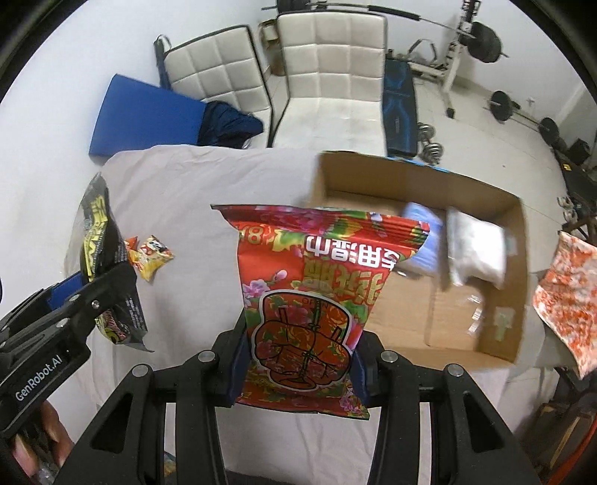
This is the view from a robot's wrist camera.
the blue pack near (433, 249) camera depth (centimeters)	30.0
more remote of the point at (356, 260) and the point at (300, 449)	point at (300, 449)
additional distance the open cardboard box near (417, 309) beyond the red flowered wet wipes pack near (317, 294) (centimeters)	23.8
